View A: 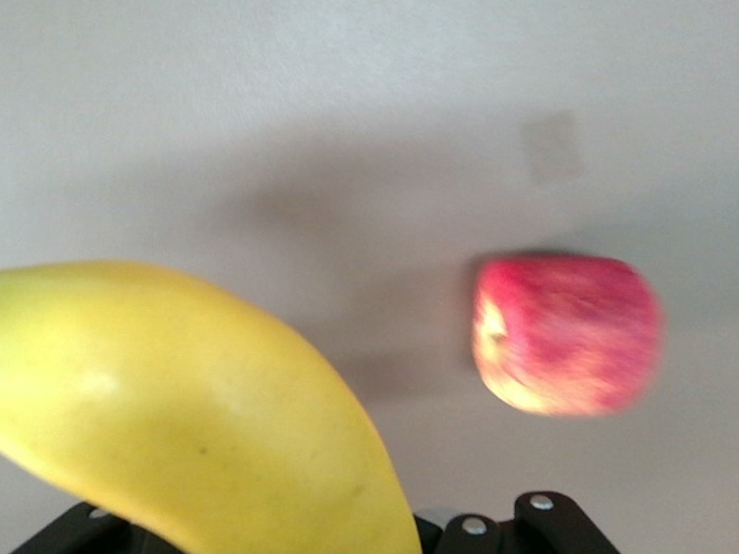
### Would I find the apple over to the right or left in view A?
right

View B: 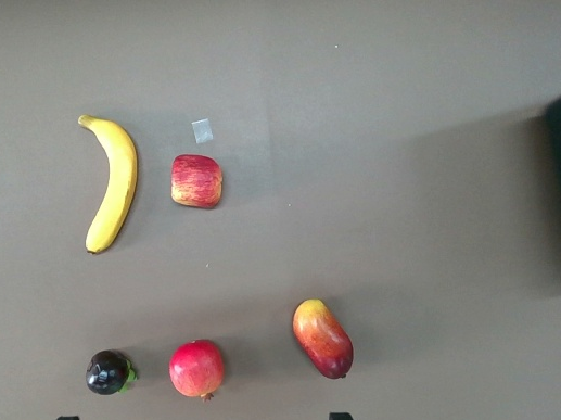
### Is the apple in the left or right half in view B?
left

